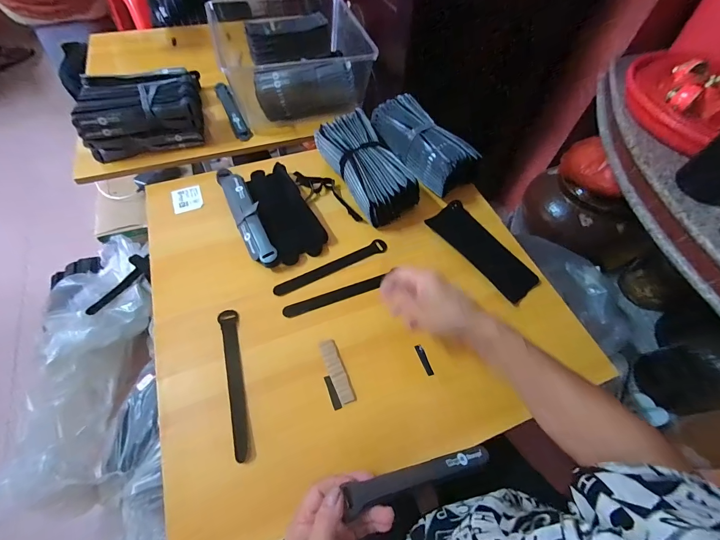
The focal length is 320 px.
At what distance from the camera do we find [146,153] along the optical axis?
63.0 centimetres

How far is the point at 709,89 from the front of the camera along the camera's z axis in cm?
60.2

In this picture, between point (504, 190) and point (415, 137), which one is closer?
point (415, 137)

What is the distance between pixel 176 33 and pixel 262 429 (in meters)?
1.06

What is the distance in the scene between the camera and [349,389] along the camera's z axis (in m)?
0.42

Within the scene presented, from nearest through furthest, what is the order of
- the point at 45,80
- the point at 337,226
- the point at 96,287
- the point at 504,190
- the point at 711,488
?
the point at 711,488 < the point at 337,226 < the point at 96,287 < the point at 504,190 < the point at 45,80

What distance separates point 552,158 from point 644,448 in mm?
947

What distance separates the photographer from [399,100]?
624 mm

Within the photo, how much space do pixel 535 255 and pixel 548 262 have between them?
3.7cm

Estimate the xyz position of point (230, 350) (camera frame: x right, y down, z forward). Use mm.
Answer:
(-179, 110, 441)

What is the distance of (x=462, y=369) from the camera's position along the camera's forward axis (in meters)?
0.42

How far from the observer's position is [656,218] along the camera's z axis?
0.55 m

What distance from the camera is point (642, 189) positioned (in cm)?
56.4

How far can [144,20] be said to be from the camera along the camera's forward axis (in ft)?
4.03

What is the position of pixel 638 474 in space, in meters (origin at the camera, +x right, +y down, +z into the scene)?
(0.233, 0.171, 0.268)

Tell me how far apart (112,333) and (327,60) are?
79.0 cm

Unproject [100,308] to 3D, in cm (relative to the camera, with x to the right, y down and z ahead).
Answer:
(-63.2, 9.4, 77.9)

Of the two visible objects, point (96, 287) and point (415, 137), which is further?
point (96, 287)

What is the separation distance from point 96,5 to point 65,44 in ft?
0.84

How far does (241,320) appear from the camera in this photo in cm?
46.4

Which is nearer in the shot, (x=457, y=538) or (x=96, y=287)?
(x=457, y=538)

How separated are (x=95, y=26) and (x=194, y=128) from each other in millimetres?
1311

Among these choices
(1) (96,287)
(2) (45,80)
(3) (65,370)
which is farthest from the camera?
(2) (45,80)
